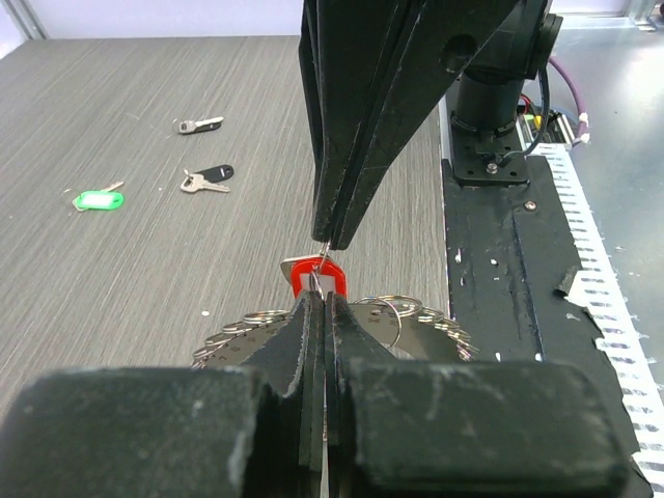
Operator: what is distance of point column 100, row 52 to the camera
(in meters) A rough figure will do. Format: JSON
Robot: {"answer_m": 0.65}
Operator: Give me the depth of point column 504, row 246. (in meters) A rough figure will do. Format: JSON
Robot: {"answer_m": 0.34}
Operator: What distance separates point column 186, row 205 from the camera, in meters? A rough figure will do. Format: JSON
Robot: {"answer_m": 0.40}
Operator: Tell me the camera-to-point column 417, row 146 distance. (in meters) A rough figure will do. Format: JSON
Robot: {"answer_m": 0.44}
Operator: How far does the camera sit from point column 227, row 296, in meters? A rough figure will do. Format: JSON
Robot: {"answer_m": 0.33}
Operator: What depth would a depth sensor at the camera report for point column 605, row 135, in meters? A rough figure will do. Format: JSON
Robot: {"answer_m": 0.43}
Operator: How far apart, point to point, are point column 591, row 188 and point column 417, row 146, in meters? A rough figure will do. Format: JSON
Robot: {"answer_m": 0.17}
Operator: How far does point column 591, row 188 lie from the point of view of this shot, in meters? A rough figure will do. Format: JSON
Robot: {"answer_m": 0.38}
